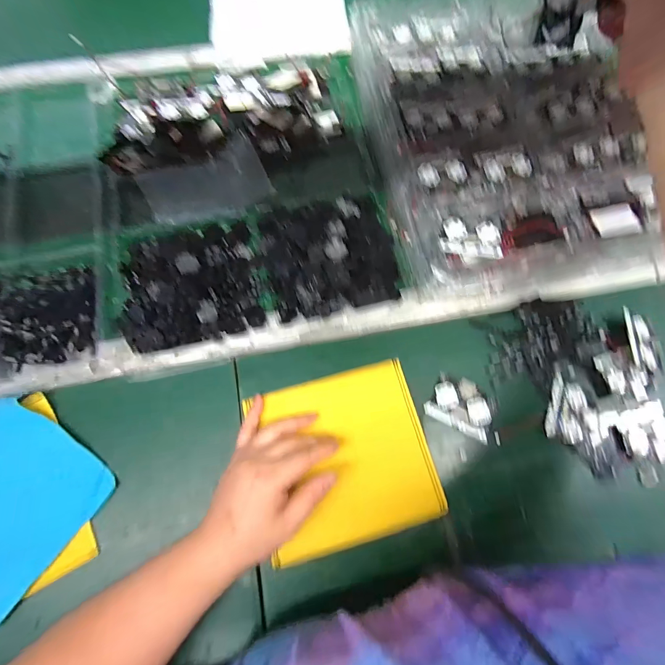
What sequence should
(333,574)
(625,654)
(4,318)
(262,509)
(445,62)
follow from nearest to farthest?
(625,654) < (262,509) < (333,574) < (4,318) < (445,62)

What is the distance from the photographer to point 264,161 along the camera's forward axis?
1.440 ft

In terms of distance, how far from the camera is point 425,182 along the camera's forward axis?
390 mm

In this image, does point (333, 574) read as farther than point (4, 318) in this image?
No

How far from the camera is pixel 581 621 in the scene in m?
0.180

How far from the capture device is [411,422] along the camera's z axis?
35.6 centimetres

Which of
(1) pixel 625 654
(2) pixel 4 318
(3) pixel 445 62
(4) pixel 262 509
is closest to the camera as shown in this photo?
(1) pixel 625 654

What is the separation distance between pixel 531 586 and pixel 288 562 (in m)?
0.200

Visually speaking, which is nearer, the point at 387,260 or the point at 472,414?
the point at 472,414

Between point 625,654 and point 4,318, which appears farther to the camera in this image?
point 4,318

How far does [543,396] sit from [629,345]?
0.110 meters

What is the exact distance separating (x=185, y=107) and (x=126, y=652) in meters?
0.571

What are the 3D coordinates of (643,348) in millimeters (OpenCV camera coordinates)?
(336, 17, 372)

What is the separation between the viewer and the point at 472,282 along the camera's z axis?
35.9 centimetres

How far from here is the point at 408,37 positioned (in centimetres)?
47.6

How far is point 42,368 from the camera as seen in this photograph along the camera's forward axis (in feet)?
1.182

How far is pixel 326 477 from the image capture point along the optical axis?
302mm

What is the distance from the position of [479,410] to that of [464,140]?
1.020 feet

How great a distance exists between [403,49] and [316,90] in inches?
4.97

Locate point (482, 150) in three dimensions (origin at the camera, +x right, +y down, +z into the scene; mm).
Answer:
(175, -212, 403)

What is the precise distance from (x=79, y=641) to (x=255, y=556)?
0.135 meters

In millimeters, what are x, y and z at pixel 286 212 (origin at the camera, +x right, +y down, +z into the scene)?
(-54, -141, 404)

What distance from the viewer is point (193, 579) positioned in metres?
0.265
